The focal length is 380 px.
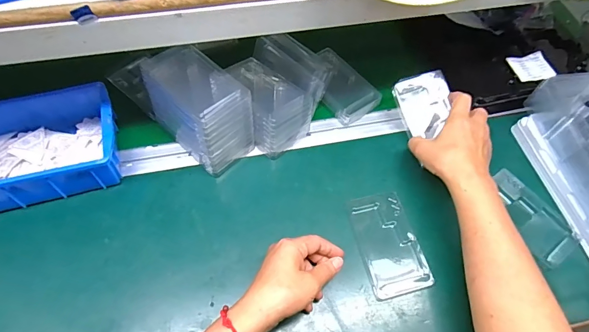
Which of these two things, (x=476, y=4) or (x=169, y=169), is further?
(x=169, y=169)

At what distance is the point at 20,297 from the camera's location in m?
0.43

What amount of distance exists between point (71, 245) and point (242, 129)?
25.0 centimetres

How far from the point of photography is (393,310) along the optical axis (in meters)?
0.44

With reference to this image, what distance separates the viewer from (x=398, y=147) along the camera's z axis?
533mm

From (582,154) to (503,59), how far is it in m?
0.19

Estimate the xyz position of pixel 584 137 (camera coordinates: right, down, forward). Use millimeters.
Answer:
(372, -37, 482)

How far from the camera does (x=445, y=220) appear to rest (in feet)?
1.57

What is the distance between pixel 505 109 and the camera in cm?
57.9

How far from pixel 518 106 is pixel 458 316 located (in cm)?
33.0

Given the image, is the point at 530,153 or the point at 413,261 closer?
the point at 413,261

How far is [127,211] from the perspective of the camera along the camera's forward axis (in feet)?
1.55

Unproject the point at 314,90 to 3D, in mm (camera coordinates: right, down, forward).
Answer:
(27, -104, 521)

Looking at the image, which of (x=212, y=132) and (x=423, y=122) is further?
(x=423, y=122)

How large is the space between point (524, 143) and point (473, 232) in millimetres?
230

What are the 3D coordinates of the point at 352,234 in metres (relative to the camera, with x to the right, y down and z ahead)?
(0.074, 0.087, 0.481)

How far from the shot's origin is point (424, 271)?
1.504 ft

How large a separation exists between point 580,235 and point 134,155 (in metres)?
0.60

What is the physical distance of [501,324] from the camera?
1.173 feet

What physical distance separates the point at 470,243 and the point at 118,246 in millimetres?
407

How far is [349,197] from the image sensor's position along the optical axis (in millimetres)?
504
